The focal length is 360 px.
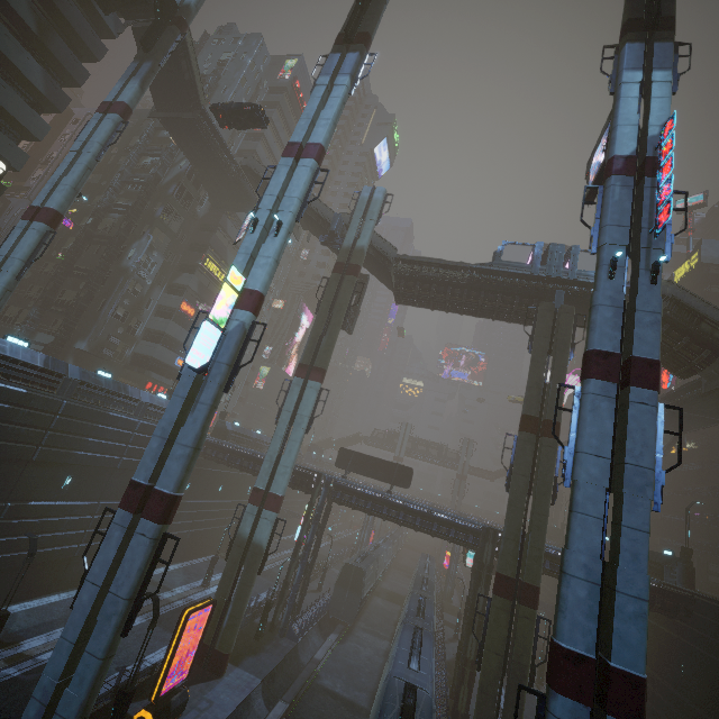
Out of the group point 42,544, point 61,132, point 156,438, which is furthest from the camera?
point 61,132

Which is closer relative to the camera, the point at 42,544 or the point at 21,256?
the point at 21,256

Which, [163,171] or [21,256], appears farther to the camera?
[163,171]

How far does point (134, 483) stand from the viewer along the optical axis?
14039mm

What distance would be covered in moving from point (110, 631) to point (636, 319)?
21.1 metres

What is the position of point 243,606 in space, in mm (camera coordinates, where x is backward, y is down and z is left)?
(-21688, 14876, 7015)

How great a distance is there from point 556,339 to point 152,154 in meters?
44.7

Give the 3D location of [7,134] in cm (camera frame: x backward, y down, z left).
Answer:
(-2652, -1661, 2598)

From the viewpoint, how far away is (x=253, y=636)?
85.7 ft

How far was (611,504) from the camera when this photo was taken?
1726 inches

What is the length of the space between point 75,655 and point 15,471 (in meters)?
12.6

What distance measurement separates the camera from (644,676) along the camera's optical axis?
9.32 meters

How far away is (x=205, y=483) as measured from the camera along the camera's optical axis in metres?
36.6

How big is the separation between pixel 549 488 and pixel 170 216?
142ft

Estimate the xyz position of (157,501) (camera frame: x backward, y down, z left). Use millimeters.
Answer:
(-13594, 5374, 7625)

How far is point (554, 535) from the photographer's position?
56.2 metres

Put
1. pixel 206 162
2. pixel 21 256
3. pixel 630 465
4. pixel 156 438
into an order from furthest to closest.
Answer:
1. pixel 206 162
2. pixel 21 256
3. pixel 156 438
4. pixel 630 465

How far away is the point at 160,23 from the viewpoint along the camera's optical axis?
26156 millimetres

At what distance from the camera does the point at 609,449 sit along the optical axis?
11.3 metres

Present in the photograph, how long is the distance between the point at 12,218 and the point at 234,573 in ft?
161

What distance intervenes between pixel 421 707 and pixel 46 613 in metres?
22.3

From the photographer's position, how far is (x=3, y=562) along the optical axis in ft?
66.6

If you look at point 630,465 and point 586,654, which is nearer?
point 586,654
